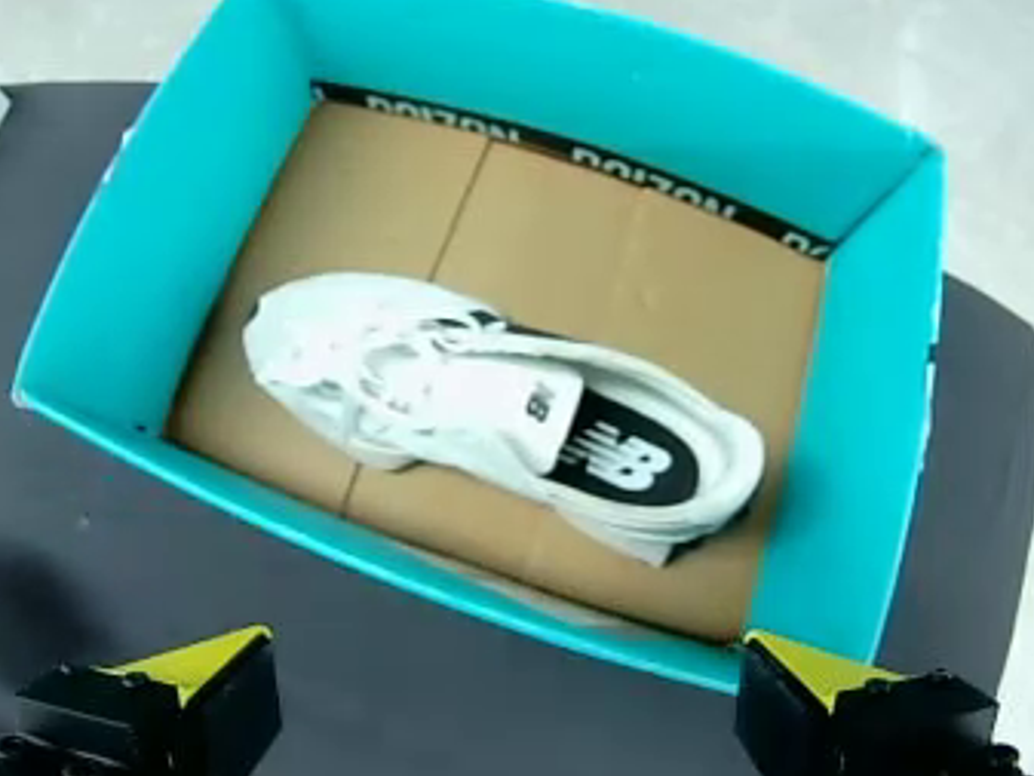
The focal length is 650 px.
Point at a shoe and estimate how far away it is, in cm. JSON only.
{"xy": [400, 372], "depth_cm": 30.4}
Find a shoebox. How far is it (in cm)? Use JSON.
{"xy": [612, 179], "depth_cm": 42.0}
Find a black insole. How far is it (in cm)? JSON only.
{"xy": [618, 455], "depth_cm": 34.1}
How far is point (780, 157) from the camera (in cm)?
33.3
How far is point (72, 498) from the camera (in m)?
0.389
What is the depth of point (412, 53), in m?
0.354
